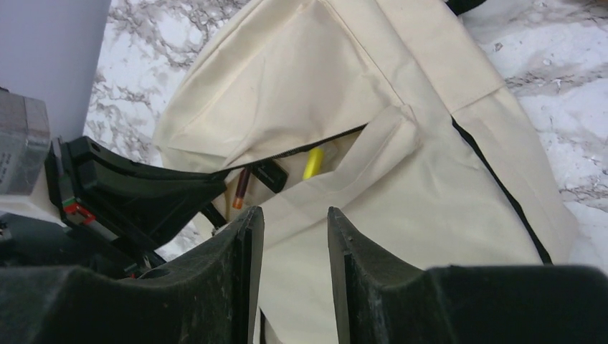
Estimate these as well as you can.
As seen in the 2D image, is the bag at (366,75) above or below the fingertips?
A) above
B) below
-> A) above
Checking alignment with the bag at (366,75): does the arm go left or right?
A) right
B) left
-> A) right
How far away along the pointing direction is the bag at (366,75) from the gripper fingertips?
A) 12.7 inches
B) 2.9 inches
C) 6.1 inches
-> C) 6.1 inches
